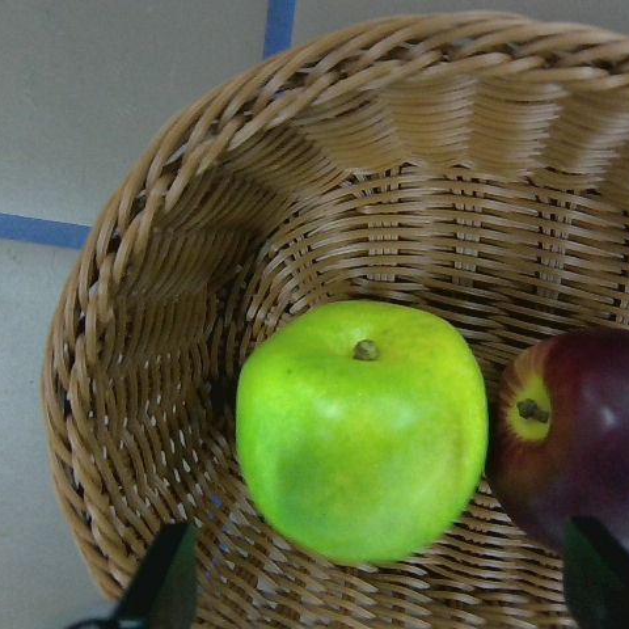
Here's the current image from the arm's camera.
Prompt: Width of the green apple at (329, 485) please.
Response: 80mm

